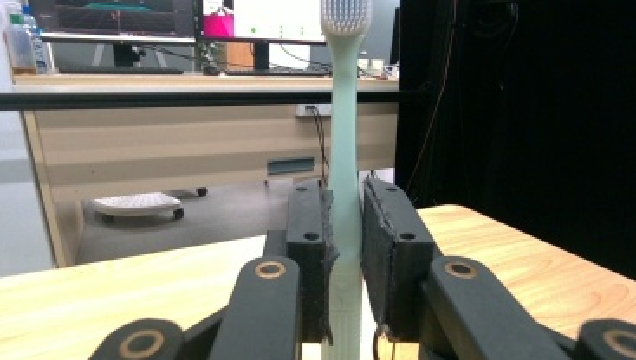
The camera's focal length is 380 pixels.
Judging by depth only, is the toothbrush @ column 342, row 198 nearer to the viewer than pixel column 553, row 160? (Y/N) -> Y
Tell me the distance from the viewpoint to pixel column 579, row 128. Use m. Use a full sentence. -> In this image, the depth of pixel column 579, row 128 is roughly 1.143 metres.
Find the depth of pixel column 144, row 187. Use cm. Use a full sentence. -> The estimated depth of pixel column 144, row 187 from the camera is 139.3 centimetres.
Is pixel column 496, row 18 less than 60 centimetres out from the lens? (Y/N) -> N
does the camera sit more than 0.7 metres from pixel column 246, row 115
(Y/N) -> Y
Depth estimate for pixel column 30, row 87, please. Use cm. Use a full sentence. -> Measured from the camera, pixel column 30, row 87 is 107.5 centimetres away.
